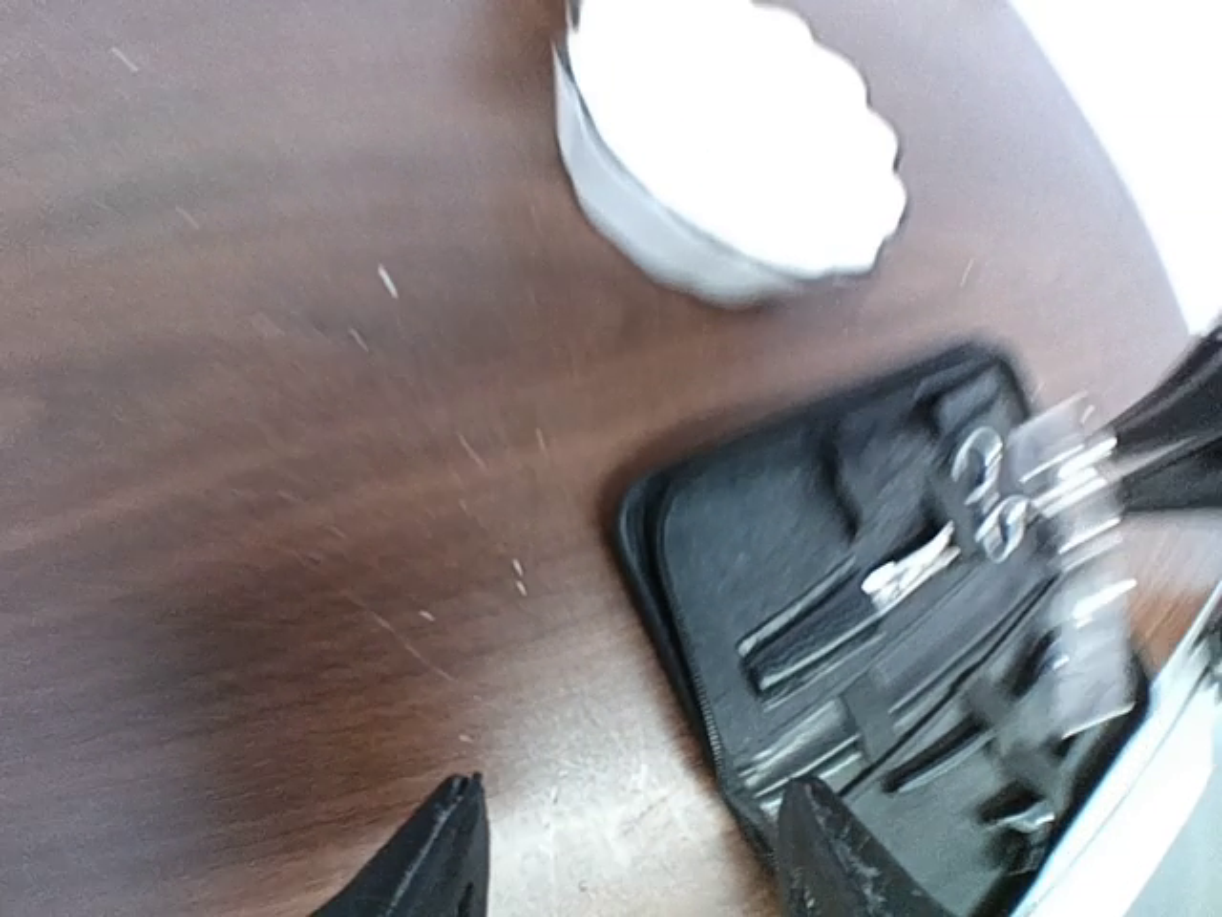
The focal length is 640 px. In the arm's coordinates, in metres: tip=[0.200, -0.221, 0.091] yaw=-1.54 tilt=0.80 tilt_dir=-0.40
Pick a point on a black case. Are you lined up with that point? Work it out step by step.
Black case: at (745, 539)
Spot straight below the gripper: (518, 747)
Offset right in the picture ≈ 0.066 m
Offset up in the picture ≈ 0.062 m
Picture right, in the arm's axes = (cos(yaw), sin(yaw)) = (cos(-1.54), sin(-1.54)) = (0.031, -1.000)
Picture up, in the arm's axes = (-sin(yaw), cos(yaw)) = (1.000, 0.031)
Move = offset right · picture right + offset up · picture up = 0.066 · (0.031, -1.000) + 0.062 · (1.000, 0.031) = (0.064, -0.064) m
Target = tip + move = (0.200, -0.221) + (0.064, -0.064) = (0.264, -0.285) m
Length of the move = √(0.064² + (-0.064)²) = 0.091 m
Lined up (within 0.02 m)? 0.091 ≥ 0.02, so no
